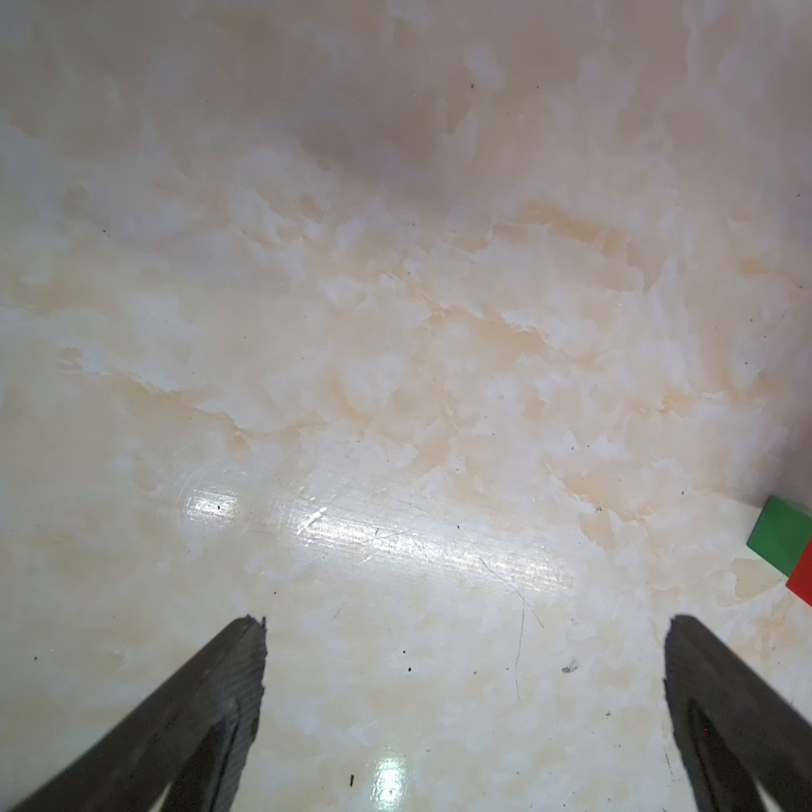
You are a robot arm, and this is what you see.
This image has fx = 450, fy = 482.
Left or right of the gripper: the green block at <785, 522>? Right
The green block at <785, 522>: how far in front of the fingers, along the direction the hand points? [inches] 4.9 inches
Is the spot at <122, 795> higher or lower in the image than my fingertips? Lower
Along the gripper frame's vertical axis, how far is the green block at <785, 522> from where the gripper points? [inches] Down 3.1 inches
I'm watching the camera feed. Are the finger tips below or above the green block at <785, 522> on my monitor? Below
